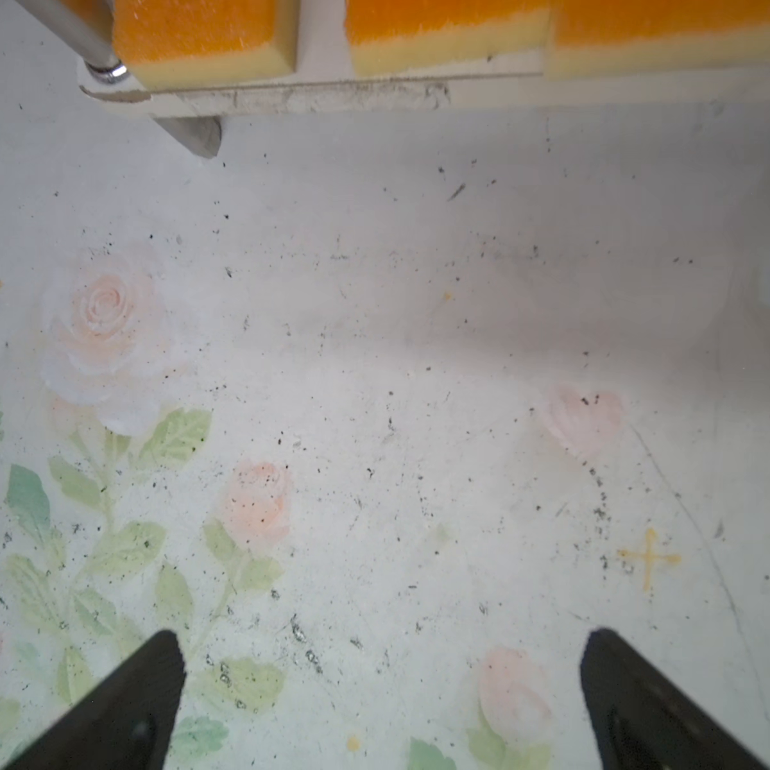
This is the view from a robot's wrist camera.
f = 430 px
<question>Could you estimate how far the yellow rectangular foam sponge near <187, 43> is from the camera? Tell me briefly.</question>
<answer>6.4 inches or so.</answer>
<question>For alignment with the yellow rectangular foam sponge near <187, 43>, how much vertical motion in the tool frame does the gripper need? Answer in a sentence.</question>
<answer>Move 5.0 inches up.</answer>
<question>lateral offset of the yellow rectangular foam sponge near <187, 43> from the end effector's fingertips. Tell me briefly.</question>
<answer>3.0 inches left or so.</answer>
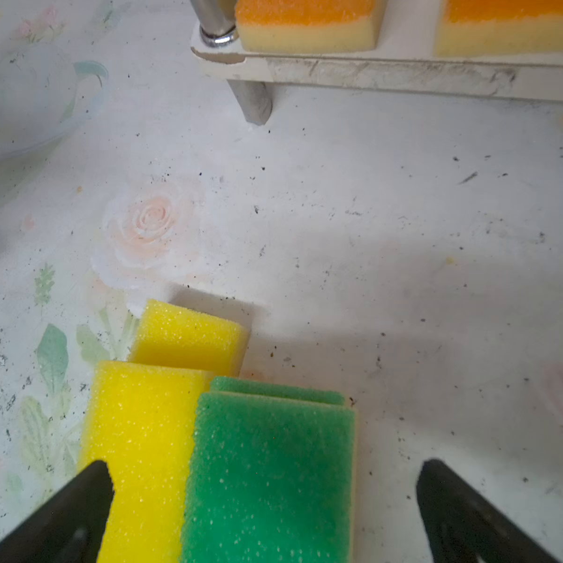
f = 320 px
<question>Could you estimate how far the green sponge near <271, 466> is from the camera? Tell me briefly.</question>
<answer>5.0 inches or so.</answer>
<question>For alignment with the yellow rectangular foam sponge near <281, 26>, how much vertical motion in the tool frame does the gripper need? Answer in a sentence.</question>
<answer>Move 5.0 inches up.</answer>
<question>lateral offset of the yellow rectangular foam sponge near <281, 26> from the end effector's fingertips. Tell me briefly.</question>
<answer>0.2 inches right or so.</answer>
